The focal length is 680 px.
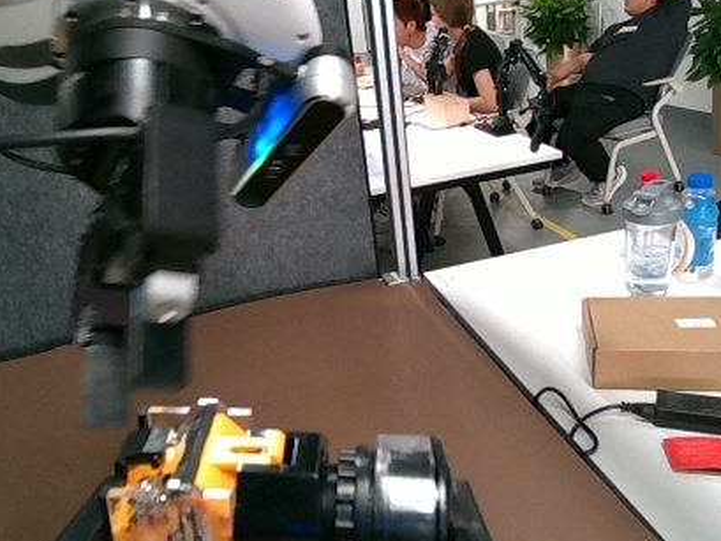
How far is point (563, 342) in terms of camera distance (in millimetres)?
1112

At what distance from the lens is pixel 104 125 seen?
0.888 ft

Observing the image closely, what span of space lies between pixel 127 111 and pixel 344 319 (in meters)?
1.016

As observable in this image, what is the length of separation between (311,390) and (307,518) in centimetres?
95.3

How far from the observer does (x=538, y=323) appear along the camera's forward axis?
1179mm

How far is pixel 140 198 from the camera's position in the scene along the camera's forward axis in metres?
0.258

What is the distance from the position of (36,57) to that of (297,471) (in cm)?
30.6

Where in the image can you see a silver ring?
[404, 524]

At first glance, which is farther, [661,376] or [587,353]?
[587,353]

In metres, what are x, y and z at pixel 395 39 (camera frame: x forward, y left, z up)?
(1.230, -0.063, 0.418)

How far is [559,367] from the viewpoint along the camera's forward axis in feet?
3.445

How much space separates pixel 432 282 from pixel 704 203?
1.659 ft

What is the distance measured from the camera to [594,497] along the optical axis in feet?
2.632

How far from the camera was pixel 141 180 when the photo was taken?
0.258 m

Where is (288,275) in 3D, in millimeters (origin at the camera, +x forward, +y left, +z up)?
(1396, 149, -11)

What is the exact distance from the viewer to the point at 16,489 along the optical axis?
0.920m

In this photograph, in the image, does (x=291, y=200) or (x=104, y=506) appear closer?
(x=104, y=506)

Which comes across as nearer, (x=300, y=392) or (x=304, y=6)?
(x=304, y=6)
